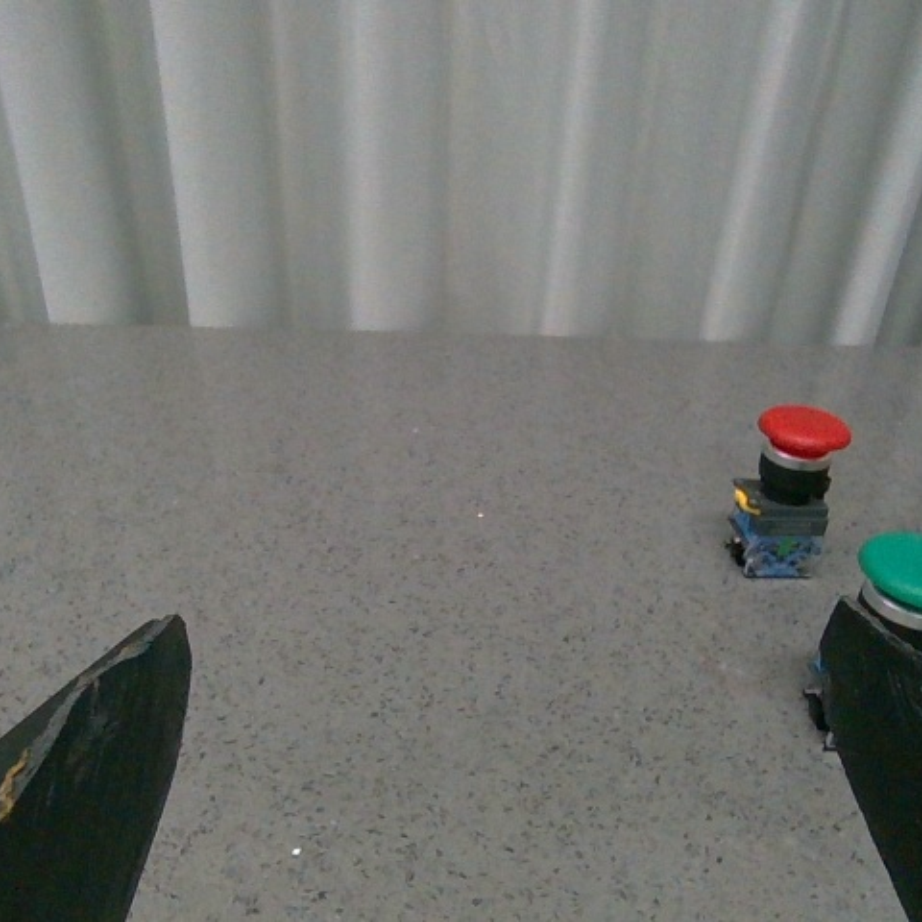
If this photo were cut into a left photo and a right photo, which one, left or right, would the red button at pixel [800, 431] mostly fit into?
right
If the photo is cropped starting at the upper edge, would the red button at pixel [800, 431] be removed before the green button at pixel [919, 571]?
yes
